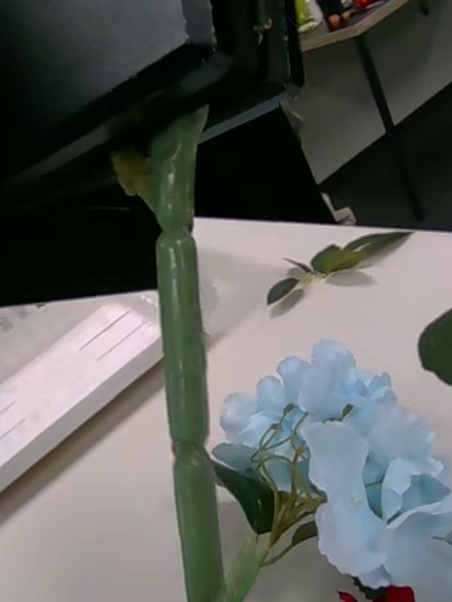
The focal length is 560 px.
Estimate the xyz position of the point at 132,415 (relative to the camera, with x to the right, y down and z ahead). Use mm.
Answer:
(-91, 112, 545)

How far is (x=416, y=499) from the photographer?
9.34 inches

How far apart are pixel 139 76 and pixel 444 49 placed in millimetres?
3424

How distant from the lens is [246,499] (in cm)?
30.7

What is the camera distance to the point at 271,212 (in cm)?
122.8

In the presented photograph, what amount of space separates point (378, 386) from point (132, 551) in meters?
0.231

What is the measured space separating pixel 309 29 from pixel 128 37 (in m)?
2.390

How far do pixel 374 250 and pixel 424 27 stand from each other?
2.870m

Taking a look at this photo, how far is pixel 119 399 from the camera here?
581 mm

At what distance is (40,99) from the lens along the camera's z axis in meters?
0.116

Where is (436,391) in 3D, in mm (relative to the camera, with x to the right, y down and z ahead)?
(146, 62, 378)

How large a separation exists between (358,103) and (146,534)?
280.9cm

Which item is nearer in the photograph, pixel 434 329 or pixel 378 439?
pixel 378 439

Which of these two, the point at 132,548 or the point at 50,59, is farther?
the point at 132,548

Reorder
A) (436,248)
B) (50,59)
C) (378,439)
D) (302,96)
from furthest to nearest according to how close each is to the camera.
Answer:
(302,96), (436,248), (378,439), (50,59)

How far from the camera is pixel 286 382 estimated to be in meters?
0.308

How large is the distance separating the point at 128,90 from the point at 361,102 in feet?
9.820

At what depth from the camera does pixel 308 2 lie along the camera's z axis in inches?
90.77

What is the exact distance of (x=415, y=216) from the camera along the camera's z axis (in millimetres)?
2169

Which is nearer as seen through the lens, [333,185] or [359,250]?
[359,250]

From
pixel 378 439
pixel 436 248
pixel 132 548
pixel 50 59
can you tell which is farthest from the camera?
pixel 436 248

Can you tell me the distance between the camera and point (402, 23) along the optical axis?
9.485 ft

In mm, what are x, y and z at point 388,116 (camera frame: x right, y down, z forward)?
(582, -657, 2050)
